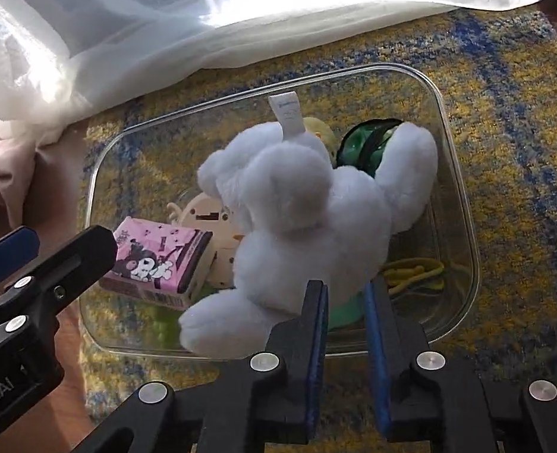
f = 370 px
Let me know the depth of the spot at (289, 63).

29.6 cm

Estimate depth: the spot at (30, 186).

39.3 cm

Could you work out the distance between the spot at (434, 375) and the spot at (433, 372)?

0.1 cm

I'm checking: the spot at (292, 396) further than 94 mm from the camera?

no

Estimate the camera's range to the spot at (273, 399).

7.4 cm

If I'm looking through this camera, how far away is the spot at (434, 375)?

7.0 cm

